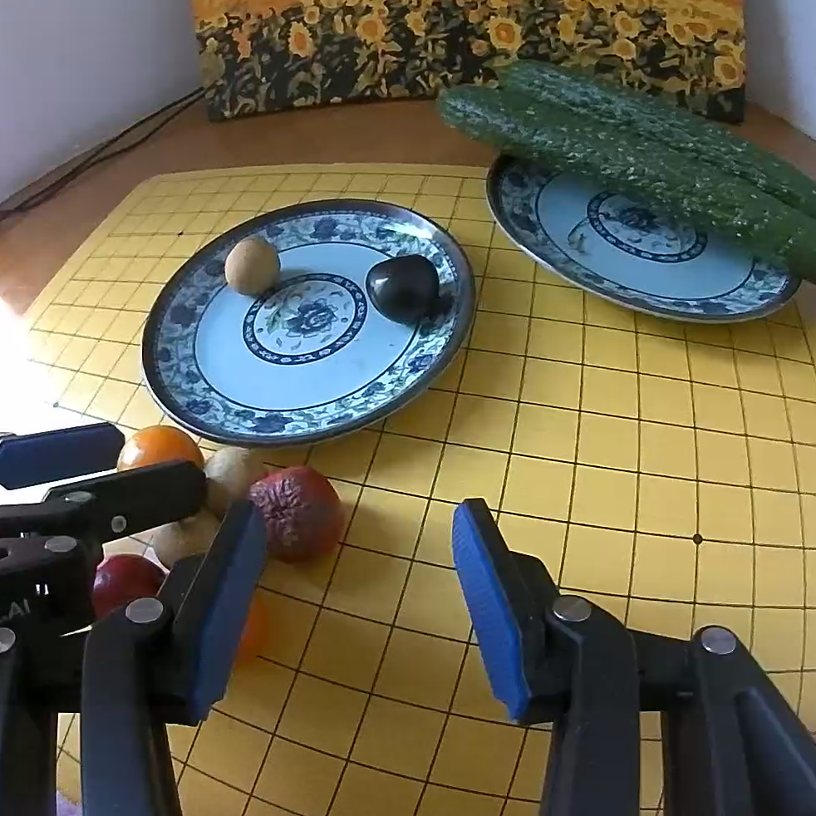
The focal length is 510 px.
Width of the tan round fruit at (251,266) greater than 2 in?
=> no
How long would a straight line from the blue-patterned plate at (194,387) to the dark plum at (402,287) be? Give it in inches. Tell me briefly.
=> I get 3.7 in.
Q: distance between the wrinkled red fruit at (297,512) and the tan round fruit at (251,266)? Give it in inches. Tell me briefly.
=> Best guess: 5.0 in.
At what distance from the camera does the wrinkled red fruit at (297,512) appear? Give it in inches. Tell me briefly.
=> Roughly 5.6 in.
